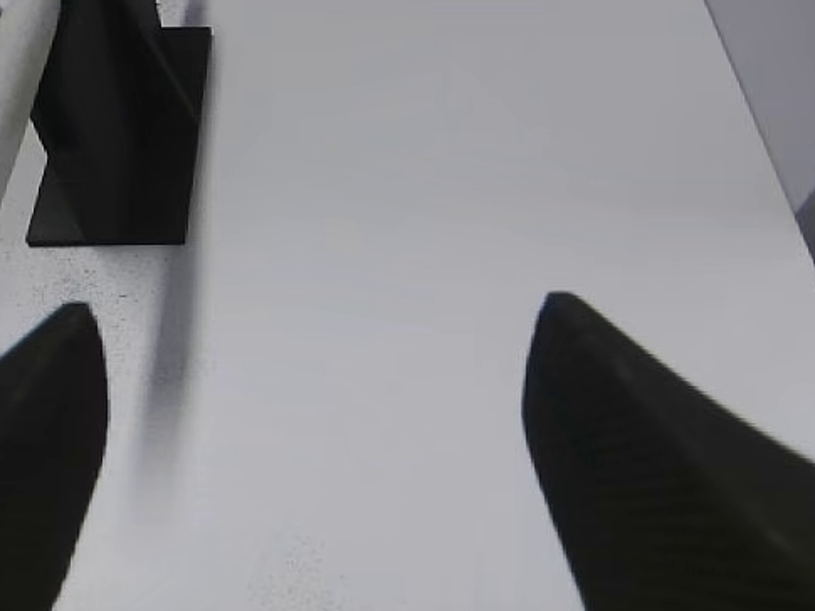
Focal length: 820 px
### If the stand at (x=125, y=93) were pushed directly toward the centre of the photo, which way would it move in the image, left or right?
Right.

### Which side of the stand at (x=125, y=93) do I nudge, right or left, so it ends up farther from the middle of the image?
Right.

